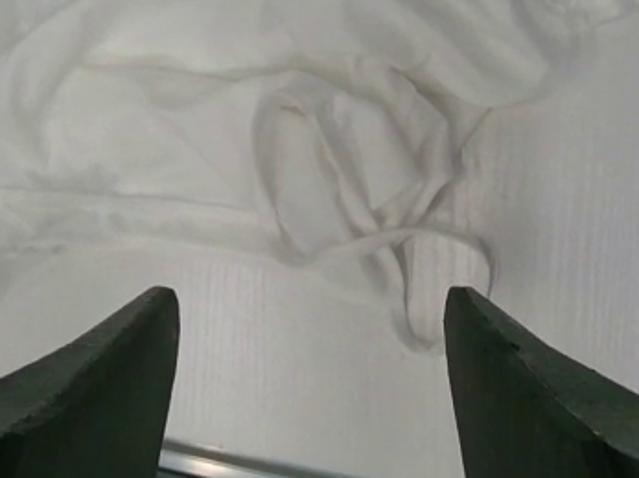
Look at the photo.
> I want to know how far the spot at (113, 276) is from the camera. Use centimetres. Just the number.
37.6
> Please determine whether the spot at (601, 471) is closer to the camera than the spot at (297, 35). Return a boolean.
true
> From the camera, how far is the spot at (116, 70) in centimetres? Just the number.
34.6
